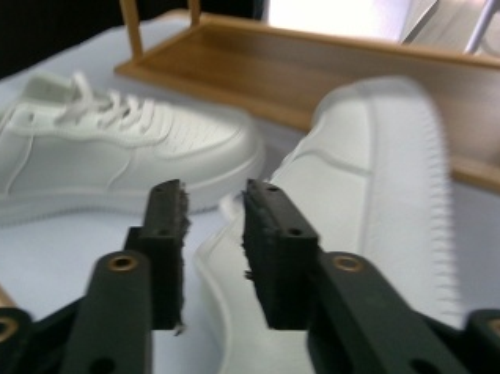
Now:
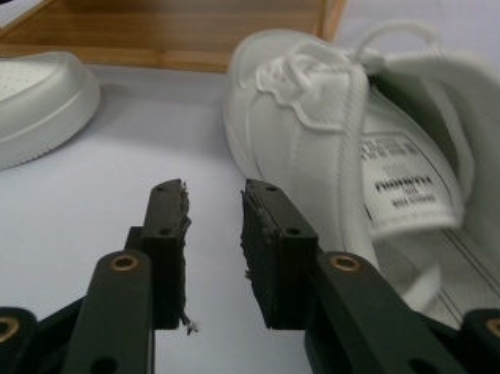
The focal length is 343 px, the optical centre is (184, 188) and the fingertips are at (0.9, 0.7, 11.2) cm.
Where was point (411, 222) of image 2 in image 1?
out of view
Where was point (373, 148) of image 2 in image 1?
out of view
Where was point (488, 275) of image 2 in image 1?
out of view
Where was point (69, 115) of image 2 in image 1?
[236, 180]
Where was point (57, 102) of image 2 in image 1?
[228, 166]
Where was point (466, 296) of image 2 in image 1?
out of view
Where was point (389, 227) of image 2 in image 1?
out of view
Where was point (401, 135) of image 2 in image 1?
out of view
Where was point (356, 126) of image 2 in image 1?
out of view
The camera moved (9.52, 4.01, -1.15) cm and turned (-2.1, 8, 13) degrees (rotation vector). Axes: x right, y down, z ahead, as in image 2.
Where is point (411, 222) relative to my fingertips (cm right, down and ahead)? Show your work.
Same point in image 1: out of view, so can't triangulate
Depth: about 13.8 cm
Right of the camera = (x - centre x) * depth / focal length = (411 - 184) * 13.8 / 343 = 9.1 cm
Down from the camera = (y - centre y) * depth / focal length = (222 - 188) * 13.8 / 343 = 1.4 cm
Offset = (right, down, depth) - fingertips = (9.1, 1.4, 13.8) - (0.9, 0.7, 11.2) = (8.2, 0.7, 2.6) cm
Between the fingers? no
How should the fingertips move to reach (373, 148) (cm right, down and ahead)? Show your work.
Same point in image 1: out of view, so can't triangulate
Depth: about 15.1 cm
Right of the camera = (x - centre x) * depth / focal length = (373 - 184) * 15.1 / 343 = 8.3 cm
Down from the camera = (y - centre y) * depth / focal length = (148 - 188) * 15.1 / 343 = -1.8 cm
Offset = (right, down, depth) - fingertips = (8.3, -1.8, 15.1) - (0.9, 0.7, 11.2) = (7.4, -2.5, 3.9) cm
Between the fingers? no
